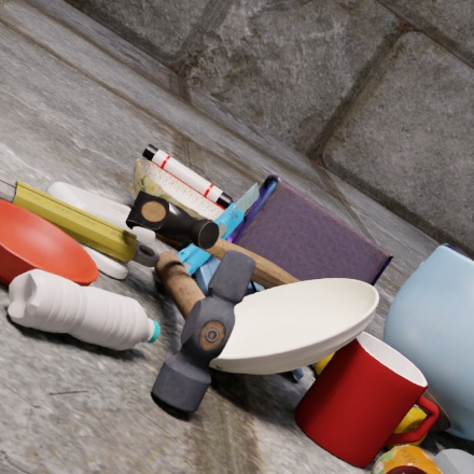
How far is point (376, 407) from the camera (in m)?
1.026
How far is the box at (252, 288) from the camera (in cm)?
109.3
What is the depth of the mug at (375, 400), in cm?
92.7
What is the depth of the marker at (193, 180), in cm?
121.9
